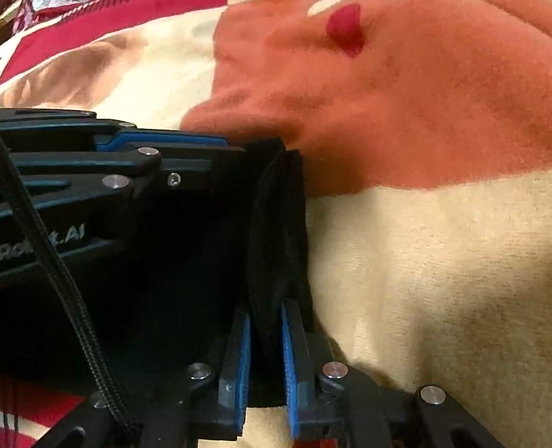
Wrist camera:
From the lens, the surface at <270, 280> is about 11.2 centimetres away.
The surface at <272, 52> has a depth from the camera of 19.5 centimetres.
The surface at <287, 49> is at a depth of 18.3 centimetres.
